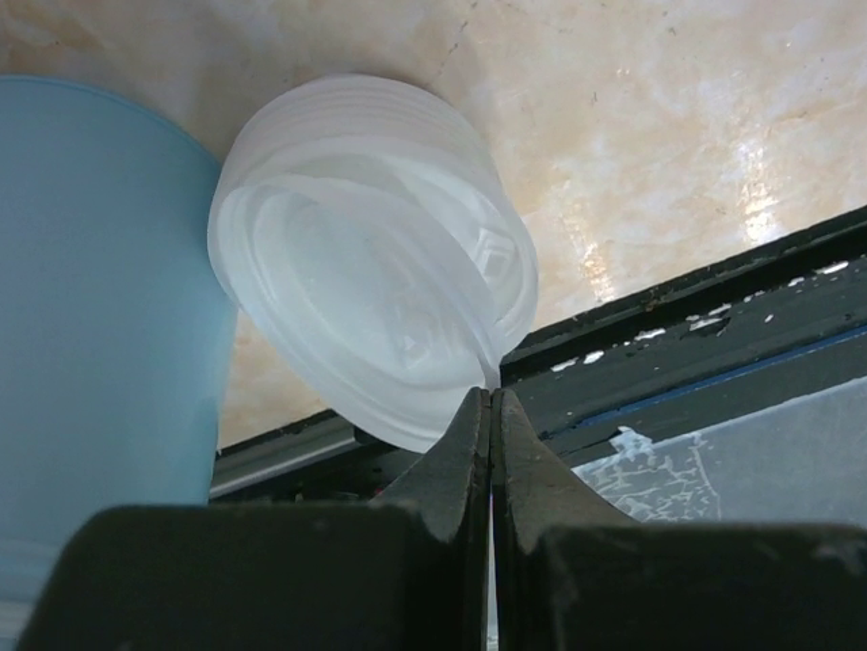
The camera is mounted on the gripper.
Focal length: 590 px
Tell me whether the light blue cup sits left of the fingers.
Yep.
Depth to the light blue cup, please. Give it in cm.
Estimated at 14.0cm.
